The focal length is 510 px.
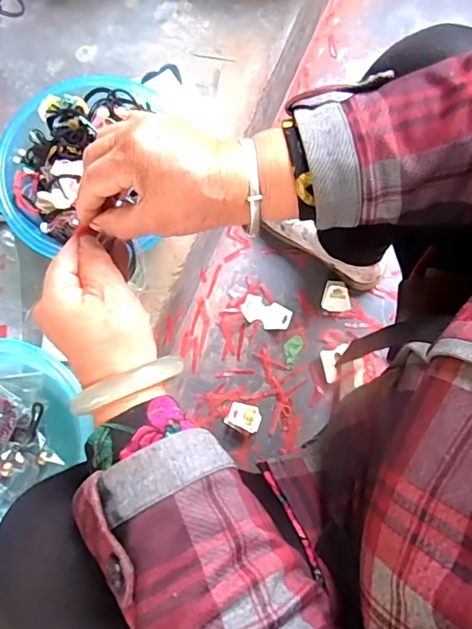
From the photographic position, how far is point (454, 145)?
294 mm

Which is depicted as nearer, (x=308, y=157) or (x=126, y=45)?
(x=308, y=157)

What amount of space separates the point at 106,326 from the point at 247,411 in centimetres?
49.2

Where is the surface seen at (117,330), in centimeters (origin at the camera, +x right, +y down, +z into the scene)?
(-7.2, 0.9, 30.9)

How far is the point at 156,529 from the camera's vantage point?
0.284 m

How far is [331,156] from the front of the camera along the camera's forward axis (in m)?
0.297

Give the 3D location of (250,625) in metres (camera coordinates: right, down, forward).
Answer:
(0.007, 0.159, 0.268)

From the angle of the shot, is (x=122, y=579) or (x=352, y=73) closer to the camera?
(x=122, y=579)

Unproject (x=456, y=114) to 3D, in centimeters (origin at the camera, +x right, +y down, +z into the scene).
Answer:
(12.7, -11.6, 28.9)

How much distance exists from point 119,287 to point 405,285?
21.8 centimetres

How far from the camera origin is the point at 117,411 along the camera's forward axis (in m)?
0.304

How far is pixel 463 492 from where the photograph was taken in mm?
212

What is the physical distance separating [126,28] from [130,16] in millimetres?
20

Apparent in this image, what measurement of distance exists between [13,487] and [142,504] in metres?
0.363

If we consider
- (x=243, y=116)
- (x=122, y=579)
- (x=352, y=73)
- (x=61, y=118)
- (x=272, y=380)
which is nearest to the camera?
(x=122, y=579)

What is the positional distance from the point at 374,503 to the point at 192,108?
1.830 feet

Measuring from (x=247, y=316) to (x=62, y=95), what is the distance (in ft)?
1.325

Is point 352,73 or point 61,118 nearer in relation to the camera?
point 61,118

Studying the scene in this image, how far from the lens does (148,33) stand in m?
0.694

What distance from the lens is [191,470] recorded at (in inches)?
11.64

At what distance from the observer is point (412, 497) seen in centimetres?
23.4

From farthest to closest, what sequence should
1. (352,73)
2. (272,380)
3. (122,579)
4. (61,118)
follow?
1. (352,73)
2. (272,380)
3. (61,118)
4. (122,579)

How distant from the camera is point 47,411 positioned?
60.4cm
